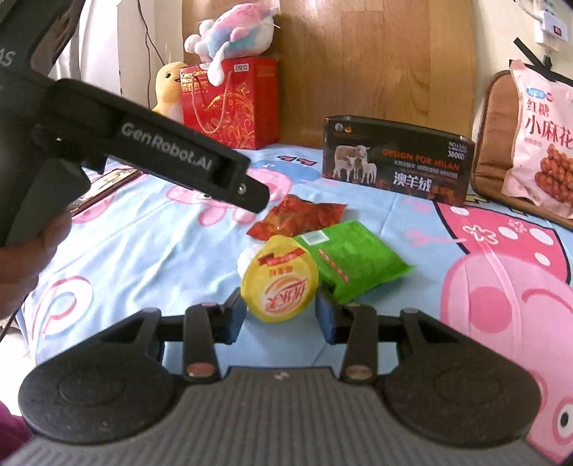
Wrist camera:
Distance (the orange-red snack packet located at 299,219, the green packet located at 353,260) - 8.1 centimetres
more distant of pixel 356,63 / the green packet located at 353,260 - pixel 356,63
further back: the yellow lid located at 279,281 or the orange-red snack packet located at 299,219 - the orange-red snack packet
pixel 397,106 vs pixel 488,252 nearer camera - pixel 488,252
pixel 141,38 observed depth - 60.7 centimetres
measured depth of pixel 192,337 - 7.1 centimetres
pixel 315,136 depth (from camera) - 55.5 centimetres
